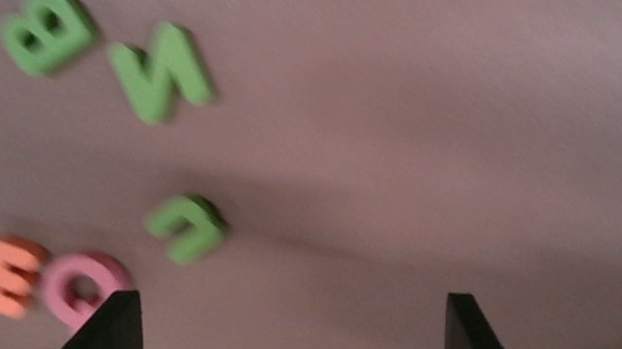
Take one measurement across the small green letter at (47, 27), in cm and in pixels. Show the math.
Real size ≈ 3.3 cm
Edge pixels: (11, 53), (81, 4)
Apparent size = √((81 - 11)² + (53 - 4)²) = 85 px
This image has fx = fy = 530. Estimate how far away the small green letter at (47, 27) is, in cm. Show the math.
Depth = focal length · real size / apparent size = 530 · 3.3 / 85 = 20.6 cm
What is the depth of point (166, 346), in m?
0.232
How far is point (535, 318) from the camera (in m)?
0.224
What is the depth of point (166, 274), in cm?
22.6
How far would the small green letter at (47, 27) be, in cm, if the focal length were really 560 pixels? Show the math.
Depth = focal length · real size / apparent size = 560 · 3.3 / 85 = 21.7 cm
